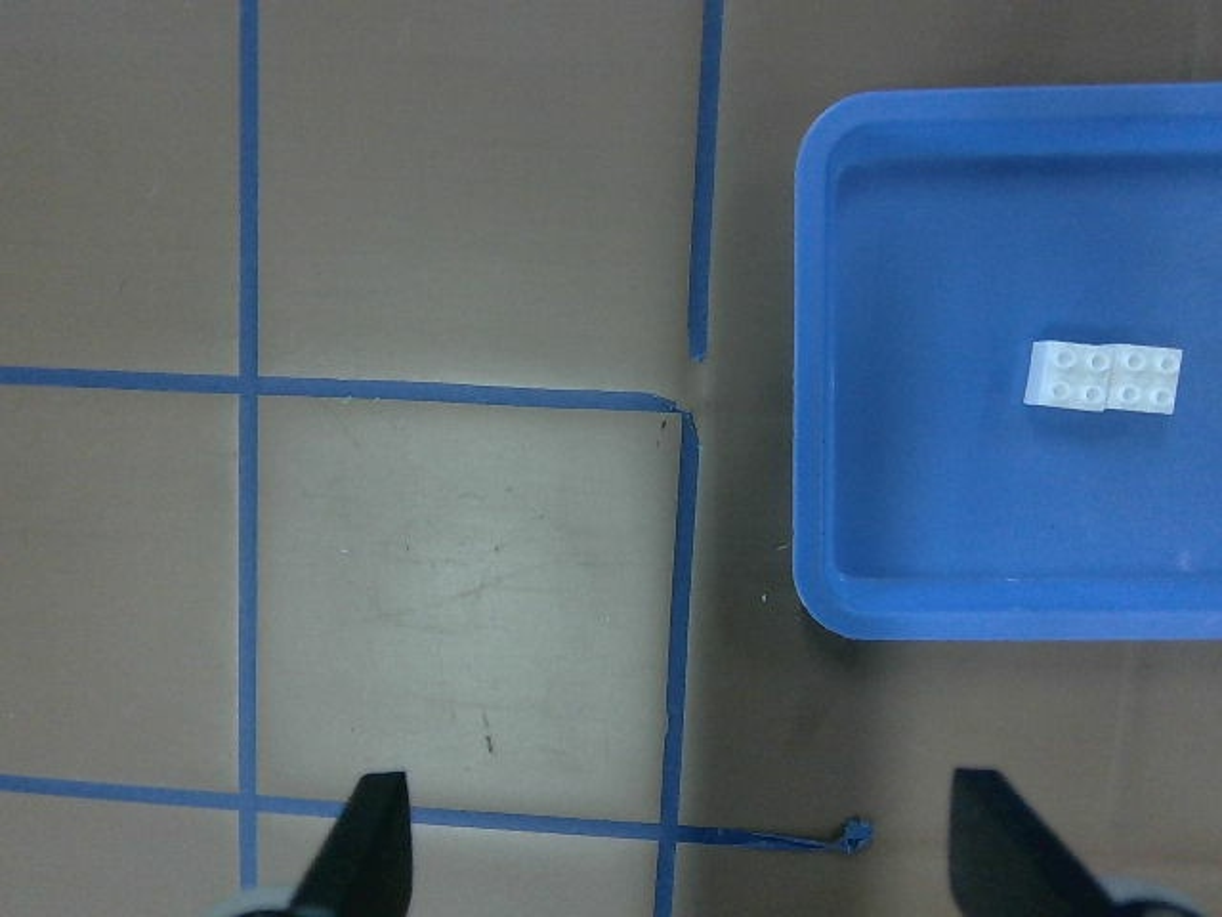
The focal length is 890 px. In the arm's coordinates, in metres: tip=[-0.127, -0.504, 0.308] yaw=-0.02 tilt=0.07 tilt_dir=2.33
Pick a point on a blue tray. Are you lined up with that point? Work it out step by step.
Blue tray: at (978, 224)
Going straight down, the gripper lands at: (672, 529)
Error right in the image: about 0.159 m
Error up in the image: about 0.155 m
Image right, in the arm's axes = (cos(yaw), sin(yaw)) = (cos(-0.02), sin(-0.02)) = (1.000, -0.020)
Image up, in the arm's axes = (-sin(yaw), cos(yaw)) = (0.020, 1.000)
Move = error right * image right + error up * image up = 0.159 * (1.000, -0.020) + 0.155 * (0.020, 1.000) = (0.162, 0.152) m
Goal = tip + move = (-0.127, -0.504) + (0.162, 0.152) = (0.035, -0.352) m
Distance to move = sqrt(0.162^2 + 0.152^2) = 0.222 m
Lined up (within 0.02 m)? 0.222 >= 0.02, so no
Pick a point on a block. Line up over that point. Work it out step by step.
Block: at (1072, 373)
Going straight down, the gripper lands at: (672, 529)
Error right in the image: about 0.198 m
Error up in the image: about 0.078 m
Image right, in the arm's axes = (cos(yaw), sin(yaw)) = (cos(-0.02), sin(-0.02)) = (1.000, -0.020)
Image up, in the arm's axes = (-sin(yaw), cos(yaw)) = (0.020, 1.000)
Move = error right * image right + error up * image up = 0.198 * (1.000, -0.020) + 0.078 * (0.020, 1.000) = (0.200, 0.074) m
Goal = tip + move = (-0.127, -0.504) + (0.200, 0.074) = (0.073, -0.430) m
Distance to move = sqrt(0.200^2 + 0.074^2) = 0.213 m
Lined up before moving (within 0.02 m)? 0.213 >= 0.02, so no
